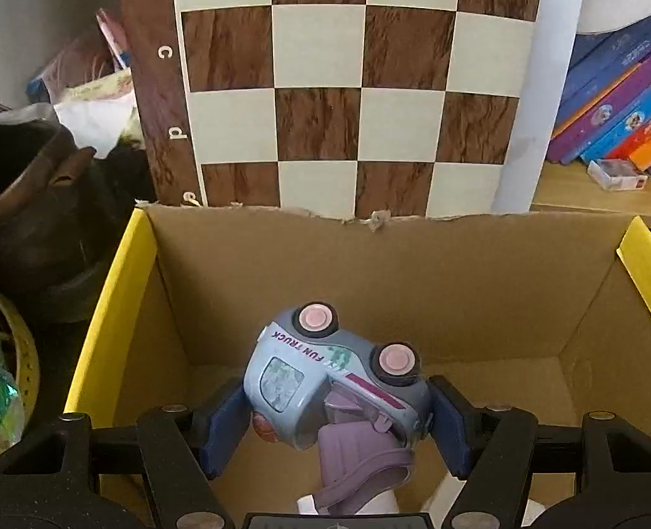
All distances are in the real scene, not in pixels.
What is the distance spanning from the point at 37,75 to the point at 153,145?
329mm

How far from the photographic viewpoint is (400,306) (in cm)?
22.9

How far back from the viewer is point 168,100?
0.16 m

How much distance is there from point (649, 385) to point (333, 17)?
20.6 centimetres

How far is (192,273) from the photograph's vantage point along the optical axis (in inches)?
8.16

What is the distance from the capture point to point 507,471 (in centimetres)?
7.2

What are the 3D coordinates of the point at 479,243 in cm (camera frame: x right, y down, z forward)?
(6.9, -1.0, 20.2)

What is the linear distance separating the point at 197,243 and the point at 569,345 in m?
0.22

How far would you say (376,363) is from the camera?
0.415 ft

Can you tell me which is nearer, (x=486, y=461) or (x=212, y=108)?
(x=486, y=461)

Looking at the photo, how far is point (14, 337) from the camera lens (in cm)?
19.8

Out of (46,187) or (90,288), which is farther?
(90,288)

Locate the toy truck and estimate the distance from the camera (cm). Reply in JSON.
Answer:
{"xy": [332, 378], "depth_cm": 12.7}

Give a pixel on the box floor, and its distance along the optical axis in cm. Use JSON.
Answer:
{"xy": [517, 382], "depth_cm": 26.3}

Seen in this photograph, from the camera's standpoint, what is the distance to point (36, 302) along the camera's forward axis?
0.696 ft

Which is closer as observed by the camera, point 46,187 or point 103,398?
point 103,398

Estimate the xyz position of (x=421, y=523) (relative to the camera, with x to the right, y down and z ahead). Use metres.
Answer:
(0.014, 0.038, 0.060)

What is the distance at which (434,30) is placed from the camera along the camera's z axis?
14.3cm
